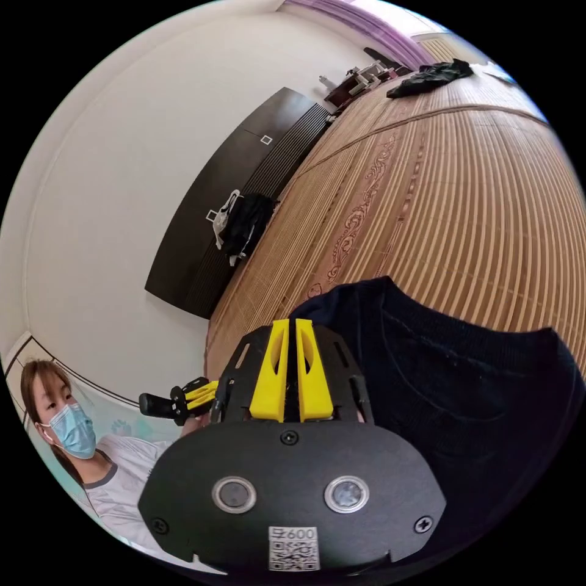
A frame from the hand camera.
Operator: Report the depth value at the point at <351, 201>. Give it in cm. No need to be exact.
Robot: about 42 centimeters
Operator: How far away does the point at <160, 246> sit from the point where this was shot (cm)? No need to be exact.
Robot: about 140 centimeters
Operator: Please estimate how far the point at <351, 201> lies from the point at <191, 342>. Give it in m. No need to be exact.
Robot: about 2.11 meters
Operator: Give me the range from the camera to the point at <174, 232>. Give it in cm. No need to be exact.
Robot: about 140 centimeters
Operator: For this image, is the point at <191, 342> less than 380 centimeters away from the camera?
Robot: yes
